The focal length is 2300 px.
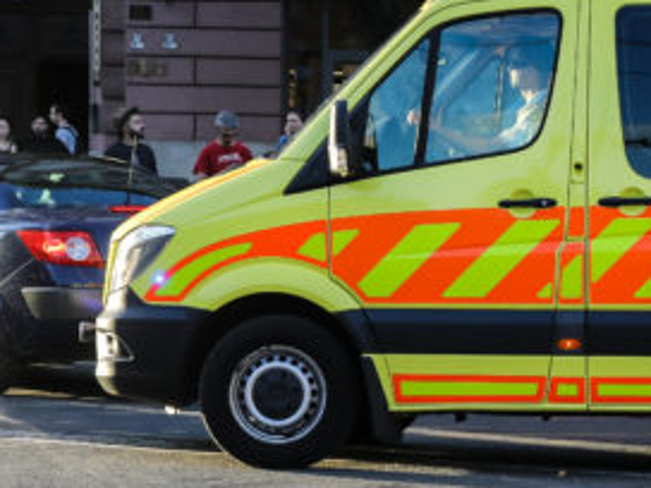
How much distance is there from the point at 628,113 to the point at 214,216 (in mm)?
1861

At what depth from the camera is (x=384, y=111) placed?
9890 mm

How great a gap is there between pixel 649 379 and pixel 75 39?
22.9m

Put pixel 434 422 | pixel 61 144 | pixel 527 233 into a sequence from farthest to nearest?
pixel 61 144, pixel 434 422, pixel 527 233

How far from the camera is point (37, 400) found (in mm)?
12944

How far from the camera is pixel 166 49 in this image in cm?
2877

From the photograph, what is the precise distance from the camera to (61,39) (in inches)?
1248

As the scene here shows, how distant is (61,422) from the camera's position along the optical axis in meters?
11.8

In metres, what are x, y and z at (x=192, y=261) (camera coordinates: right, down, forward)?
(-0.58, 0.08, 10.04)

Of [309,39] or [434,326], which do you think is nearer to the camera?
[434,326]

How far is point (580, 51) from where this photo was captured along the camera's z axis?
31.6 ft

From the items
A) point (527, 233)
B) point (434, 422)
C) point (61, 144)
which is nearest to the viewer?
point (527, 233)

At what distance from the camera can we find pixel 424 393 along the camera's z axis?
9.79 metres

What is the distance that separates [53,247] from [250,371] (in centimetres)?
298

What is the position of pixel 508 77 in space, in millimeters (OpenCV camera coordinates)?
(776, -705, 9726)

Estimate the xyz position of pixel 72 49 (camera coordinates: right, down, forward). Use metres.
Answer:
(-3.47, -2.68, 31.72)

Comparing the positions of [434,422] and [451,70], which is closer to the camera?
[451,70]

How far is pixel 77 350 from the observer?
12722mm

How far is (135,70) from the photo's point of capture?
28.9m

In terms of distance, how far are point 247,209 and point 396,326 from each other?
2.74 feet

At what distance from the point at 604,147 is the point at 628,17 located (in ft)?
1.84

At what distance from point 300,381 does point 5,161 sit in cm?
419
